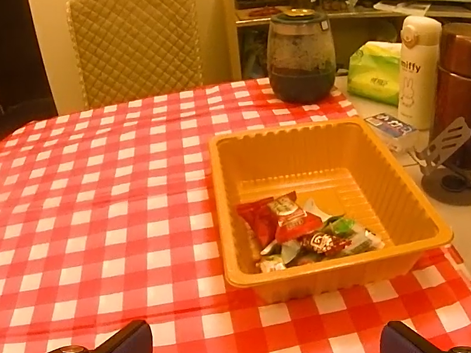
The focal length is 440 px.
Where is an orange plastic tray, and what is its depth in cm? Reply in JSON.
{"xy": [402, 187], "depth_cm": 46.4}
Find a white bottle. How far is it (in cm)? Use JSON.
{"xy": [417, 70], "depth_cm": 62.7}
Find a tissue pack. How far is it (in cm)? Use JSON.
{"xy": [376, 76], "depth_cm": 76.8}
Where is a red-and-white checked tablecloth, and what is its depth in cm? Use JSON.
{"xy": [81, 216], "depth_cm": 56.6}
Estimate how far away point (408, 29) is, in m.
0.598
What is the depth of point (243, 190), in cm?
57.8
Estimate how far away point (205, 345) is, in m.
0.392
